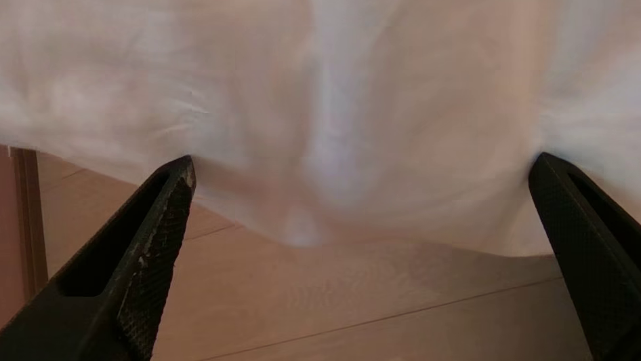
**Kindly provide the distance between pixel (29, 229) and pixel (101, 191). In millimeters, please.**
173 mm

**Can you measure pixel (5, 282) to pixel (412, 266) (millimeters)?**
709 mm

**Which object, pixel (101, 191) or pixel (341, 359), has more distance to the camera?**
pixel (101, 191)

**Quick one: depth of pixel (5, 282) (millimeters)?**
771 mm

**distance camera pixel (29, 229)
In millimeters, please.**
835 mm

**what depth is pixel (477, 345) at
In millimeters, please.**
587 mm

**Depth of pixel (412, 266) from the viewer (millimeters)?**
618 mm

